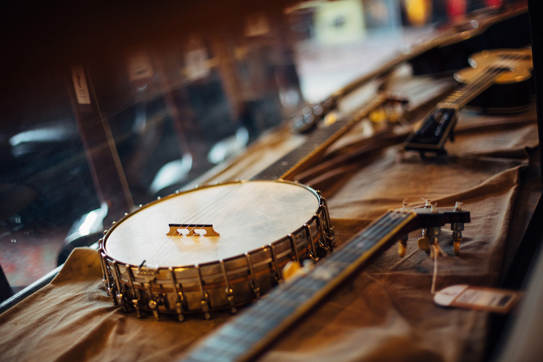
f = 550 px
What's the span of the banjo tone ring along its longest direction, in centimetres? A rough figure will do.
28 centimeters.

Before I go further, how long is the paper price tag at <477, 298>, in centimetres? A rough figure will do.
9 centimeters.

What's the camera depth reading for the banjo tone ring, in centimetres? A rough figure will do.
65 centimeters.

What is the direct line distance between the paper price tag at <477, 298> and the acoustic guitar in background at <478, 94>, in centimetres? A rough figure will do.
56 centimeters.

